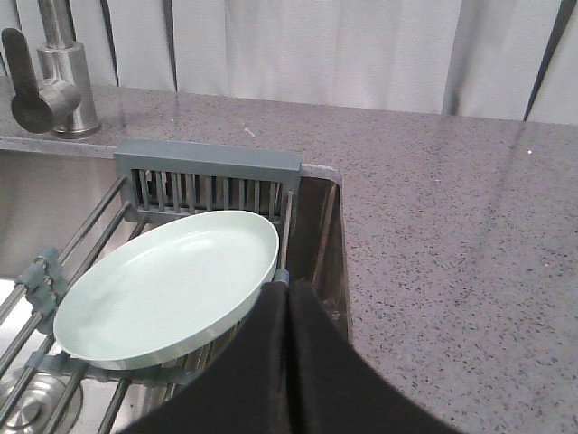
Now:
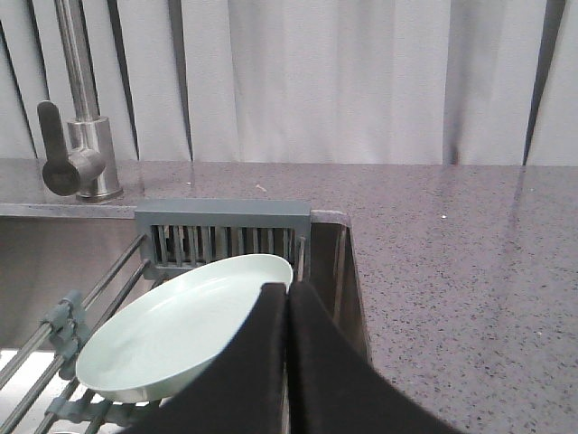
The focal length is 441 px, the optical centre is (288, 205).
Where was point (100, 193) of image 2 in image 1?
[76, 129]
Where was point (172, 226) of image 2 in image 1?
[153, 171]
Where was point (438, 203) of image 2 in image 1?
[433, 164]
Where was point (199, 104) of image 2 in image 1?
[185, 29]
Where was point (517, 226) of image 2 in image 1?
[510, 196]
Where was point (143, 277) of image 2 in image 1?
[124, 219]
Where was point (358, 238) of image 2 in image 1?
[347, 201]
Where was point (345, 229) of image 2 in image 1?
[335, 185]
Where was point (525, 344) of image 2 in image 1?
[504, 337]
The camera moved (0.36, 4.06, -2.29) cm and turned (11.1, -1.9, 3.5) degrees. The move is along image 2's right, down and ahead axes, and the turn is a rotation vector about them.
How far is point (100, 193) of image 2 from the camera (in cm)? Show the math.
Match in image 1: (76, 129)
Lens distortion: small
Without the rotation = (76, 129) rotated by (-11.1, 1.9, -3.5) degrees = (95, 228)
Parallax in y = 228 - 193 = 35 px
Pixels from centre = 228 - 205 = 23 px
Depth = (focal length · move down - pixels from centre · move ahead) / parallax = (441 · 4.06 - 23 · (-2.29)) / 35 = (1790.46 - (-52.67)) / 35 = 1843.13 / 35 = 52.7 cm
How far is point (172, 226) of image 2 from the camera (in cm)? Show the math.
Match in image 1: (153, 171)
Lens distortion: small
Without the rotation = (153, 171) rotated by (-11.1, 1.9, -3.5) degrees = (169, 264)
Parallax in y = 264 - 226 = 38 px
Pixels from centre = 264 - 205 = 59 px
Depth = (focal length · move down - pixels from centre · move ahead) / parallax = (441 · 4.06 - 59 · (-2.29)) / 38 = (1790.46 - (-135.11)) / 38 = 1925.57 / 38 = 50.7 cm
